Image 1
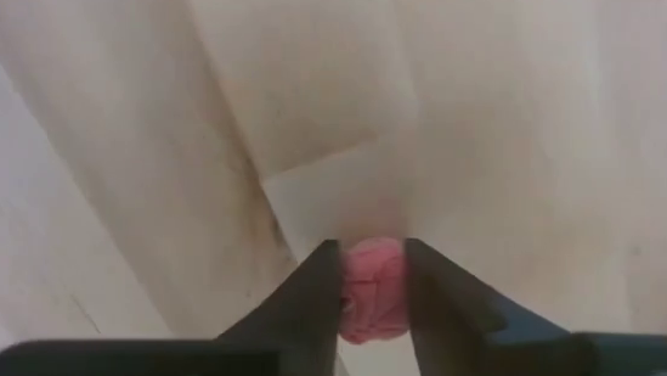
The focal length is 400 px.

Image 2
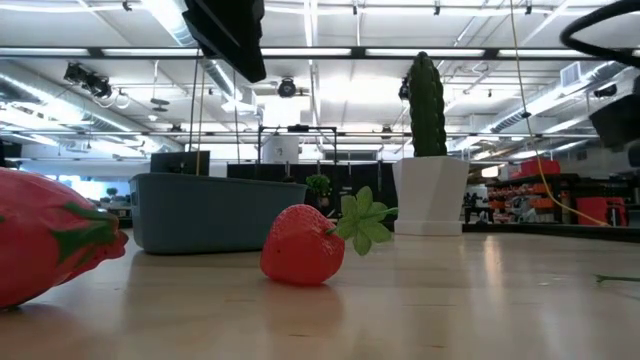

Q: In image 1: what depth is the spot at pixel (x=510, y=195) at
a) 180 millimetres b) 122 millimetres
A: b
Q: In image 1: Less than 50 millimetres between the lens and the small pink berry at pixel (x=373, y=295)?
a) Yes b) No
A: b
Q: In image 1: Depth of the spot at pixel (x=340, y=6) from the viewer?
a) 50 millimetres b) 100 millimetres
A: b
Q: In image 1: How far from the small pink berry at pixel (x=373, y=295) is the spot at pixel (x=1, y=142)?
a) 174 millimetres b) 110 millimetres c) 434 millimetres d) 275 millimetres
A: b
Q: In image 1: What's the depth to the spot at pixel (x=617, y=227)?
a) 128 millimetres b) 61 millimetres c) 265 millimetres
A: a
